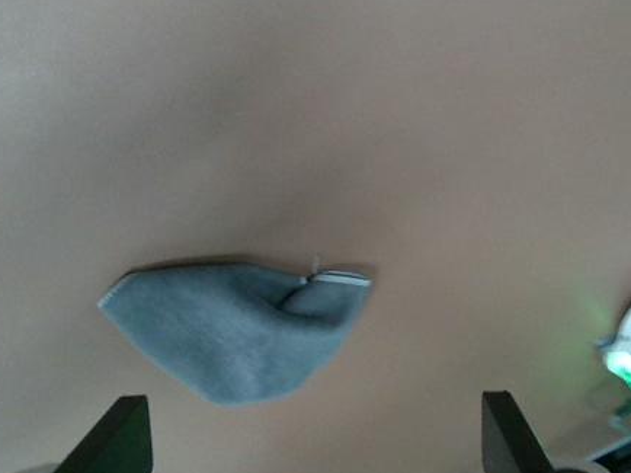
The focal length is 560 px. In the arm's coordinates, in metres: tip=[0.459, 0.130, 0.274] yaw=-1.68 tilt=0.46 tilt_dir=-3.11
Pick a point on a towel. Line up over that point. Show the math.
Towel: at (236, 332)
Spot straight below the gripper: (306, 64)
Error right in the picture ~ -0.074 m
Error up in the picture ~ -0.219 m
Picture right, in the arm's axes = (cos(yaw), sin(yaw)) = (cos(-1.68), sin(-1.68)) = (-0.109, -0.994)
Picture up, in the arm's axes = (-sin(yaw), cos(yaw)) = (0.994, -0.109)
Move = error right * picture right + error up * picture up = -0.074 * (-0.109, -0.994) + (-0.219) * (0.994, -0.109) = (-0.210, 0.097) m
Target = tip + move = (0.459, 0.130) + (-0.210, 0.097) = (0.249, 0.227) m
Length of the move = sqrt((-0.210)**2 + 0.097**2) = 0.231 m
Lined up already (within 0.02 m)? 0.231 >= 0.02, so no
